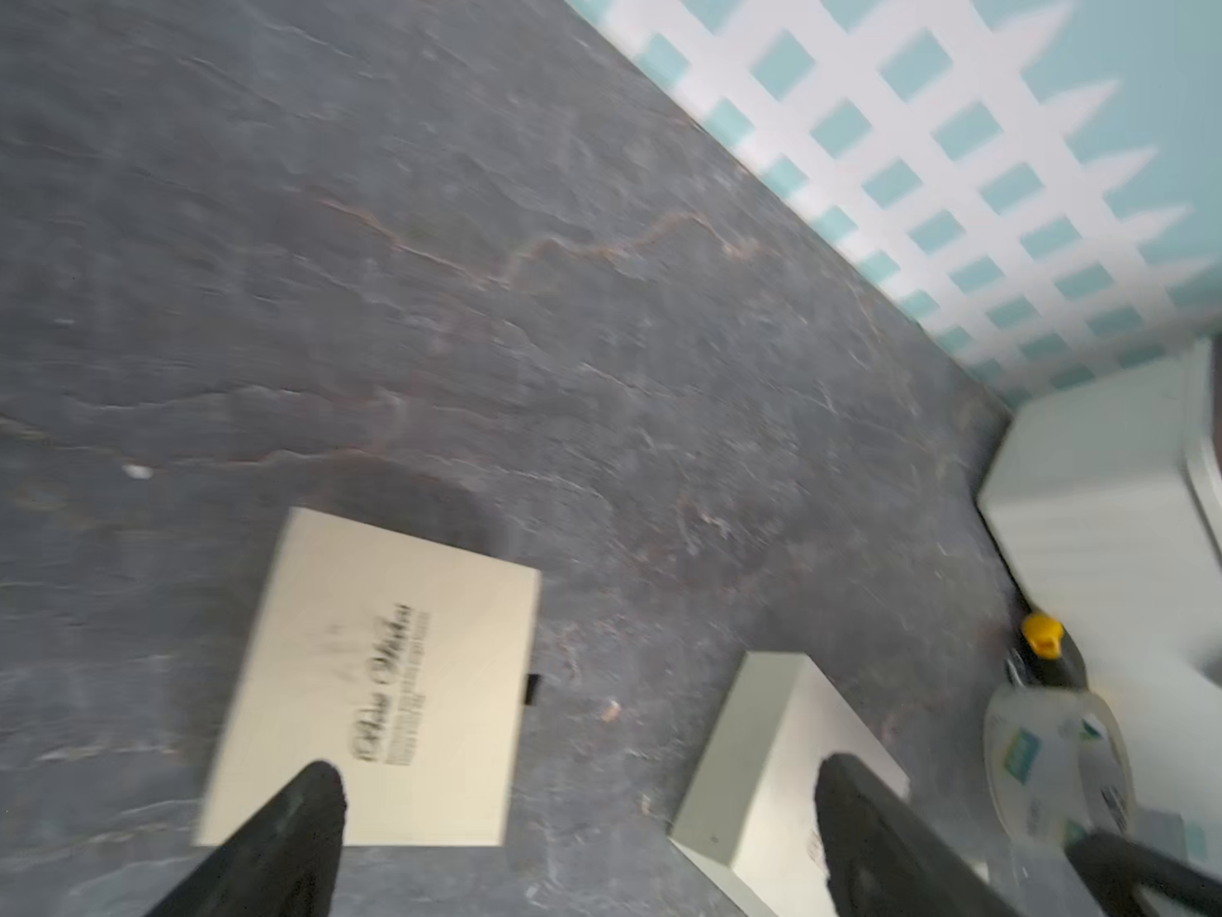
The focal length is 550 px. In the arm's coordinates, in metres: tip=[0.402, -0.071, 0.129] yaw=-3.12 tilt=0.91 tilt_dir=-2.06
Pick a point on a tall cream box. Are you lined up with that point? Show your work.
Tall cream box: pixel (391, 634)
Going straight down, the gripper lands at: (428, 739)
Error right in the picture ≈ -0.013 m
Error up in the picture ≈ 0.027 m
Picture right, in the arm's axes = (cos(yaw), sin(yaw)) = (cos(-3.12), sin(-3.12)) = (-1.000, -0.022)
Picture up, in the arm's axes = (-sin(yaw), cos(yaw)) = (0.022, -1.000)
Move = error right * picture right + error up * picture up = -0.013 * (-1.000, -0.022) + 0.027 * (0.022, -1.000) = (0.014, -0.027) m
Target = tip + move = (0.402, -0.071) + (0.014, -0.027) = (0.416, -0.098) m
Length of the move = sqrt(0.014^2 + (-0.027)^2) = 0.030 m
Lined up (within 0.02 m)? 0.030 >= 0.02, so no
